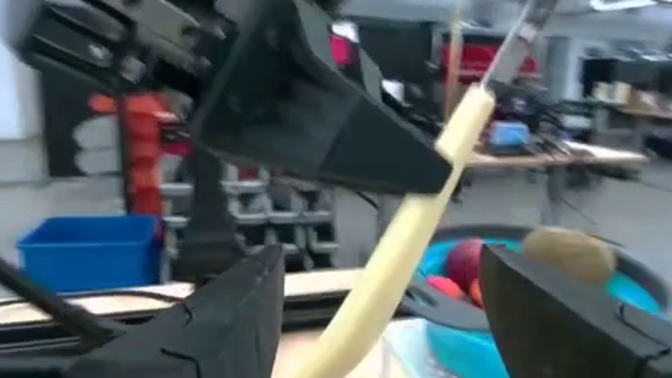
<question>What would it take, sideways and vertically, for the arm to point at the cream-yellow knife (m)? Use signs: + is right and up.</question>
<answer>-0.005, -0.031</answer>
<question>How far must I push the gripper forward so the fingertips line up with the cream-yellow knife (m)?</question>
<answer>0.014</answer>
